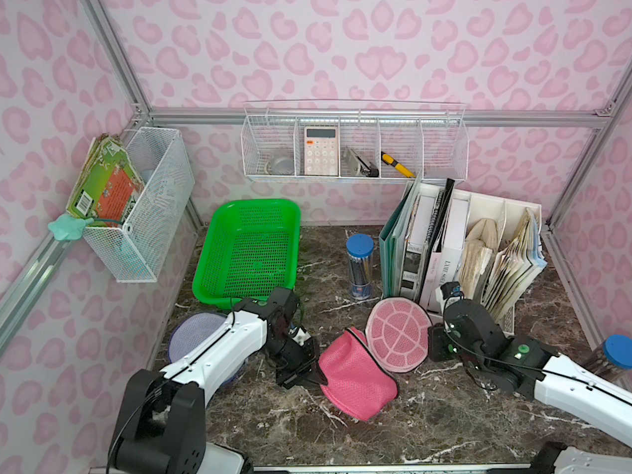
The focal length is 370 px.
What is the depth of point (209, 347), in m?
0.523
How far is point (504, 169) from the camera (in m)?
1.119
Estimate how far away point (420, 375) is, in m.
0.907
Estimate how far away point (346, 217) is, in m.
1.251
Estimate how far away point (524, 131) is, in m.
1.029
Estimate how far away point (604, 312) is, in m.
1.037
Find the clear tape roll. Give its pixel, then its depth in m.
(279, 165), 0.945 m
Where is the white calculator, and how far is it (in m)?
(320, 145), 0.961 m
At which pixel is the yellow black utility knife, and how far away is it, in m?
(385, 158), 1.004 m
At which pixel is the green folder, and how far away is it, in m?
(392, 236), 0.764 m
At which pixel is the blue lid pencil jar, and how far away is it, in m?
(360, 247), 0.907 m
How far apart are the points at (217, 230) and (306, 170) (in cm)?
35.4
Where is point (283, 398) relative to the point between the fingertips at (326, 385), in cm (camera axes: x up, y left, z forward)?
-5.7, 10.7, 7.3
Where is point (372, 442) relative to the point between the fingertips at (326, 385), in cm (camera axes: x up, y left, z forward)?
-13.1, -9.9, 1.4
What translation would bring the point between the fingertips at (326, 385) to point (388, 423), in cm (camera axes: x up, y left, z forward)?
-10.1, -13.7, 3.8
